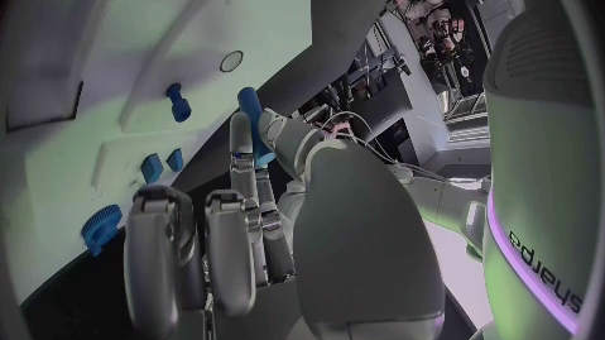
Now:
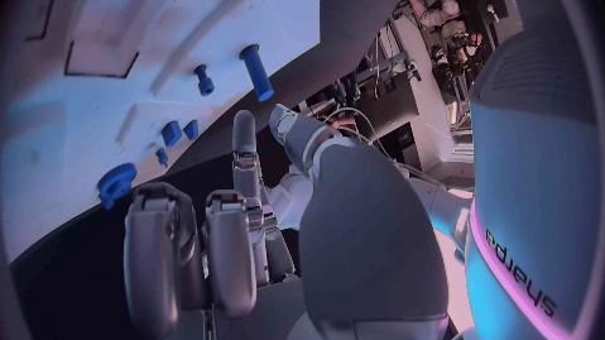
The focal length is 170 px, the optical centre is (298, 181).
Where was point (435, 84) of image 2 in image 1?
[424, 75]
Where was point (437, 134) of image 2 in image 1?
[431, 125]
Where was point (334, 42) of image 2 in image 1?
[325, 43]
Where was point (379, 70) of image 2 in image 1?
[369, 69]
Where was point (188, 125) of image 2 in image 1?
[171, 156]
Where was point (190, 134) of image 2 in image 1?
[174, 165]
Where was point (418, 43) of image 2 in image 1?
[405, 37]
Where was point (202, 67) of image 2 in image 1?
[175, 87]
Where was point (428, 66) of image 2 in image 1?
[416, 58]
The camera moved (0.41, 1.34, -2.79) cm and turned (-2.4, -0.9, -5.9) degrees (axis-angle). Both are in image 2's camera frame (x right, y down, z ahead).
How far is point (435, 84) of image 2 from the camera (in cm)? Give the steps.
Same point in image 1: (424, 75)
Lens distortion: too large to triangulate
Depth by eye ~ 224.1 cm
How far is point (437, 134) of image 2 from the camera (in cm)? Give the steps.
Same point in image 1: (431, 125)
Lens distortion: too large to triangulate
Depth by eye ~ 256.7 cm
